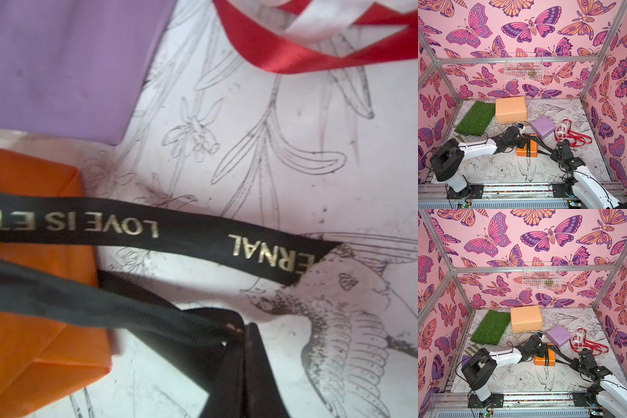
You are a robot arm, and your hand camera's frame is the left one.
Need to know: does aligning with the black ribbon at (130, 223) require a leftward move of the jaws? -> Yes.
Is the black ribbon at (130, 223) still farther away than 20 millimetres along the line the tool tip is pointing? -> Yes.
